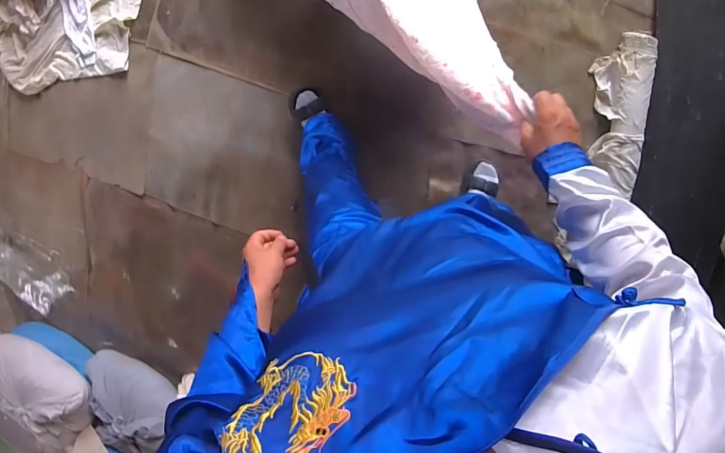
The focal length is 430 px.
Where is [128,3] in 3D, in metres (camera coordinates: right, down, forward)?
(-0.881, -0.799, 1.274)

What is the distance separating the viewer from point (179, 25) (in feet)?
4.33

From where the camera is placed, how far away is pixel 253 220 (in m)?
1.57

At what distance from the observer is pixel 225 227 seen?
1586 mm

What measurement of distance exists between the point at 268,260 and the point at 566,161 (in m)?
0.47

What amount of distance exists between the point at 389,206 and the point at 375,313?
1178 millimetres

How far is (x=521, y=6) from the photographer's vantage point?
3.732ft

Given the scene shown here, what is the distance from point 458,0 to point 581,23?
0.57 meters

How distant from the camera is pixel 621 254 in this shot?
452 mm

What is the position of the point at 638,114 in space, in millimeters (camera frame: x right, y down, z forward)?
(896, -309, 1146)

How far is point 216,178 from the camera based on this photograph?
1506 millimetres

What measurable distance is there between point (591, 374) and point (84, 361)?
2373 mm

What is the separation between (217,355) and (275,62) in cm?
106.4

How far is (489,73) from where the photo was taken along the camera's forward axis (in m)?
0.70

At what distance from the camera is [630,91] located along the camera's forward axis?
1.13 m

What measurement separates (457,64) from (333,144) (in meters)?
0.59

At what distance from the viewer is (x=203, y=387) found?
0.50 meters

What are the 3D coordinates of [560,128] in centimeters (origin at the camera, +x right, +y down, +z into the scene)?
(27.5, -12.4, 53.9)
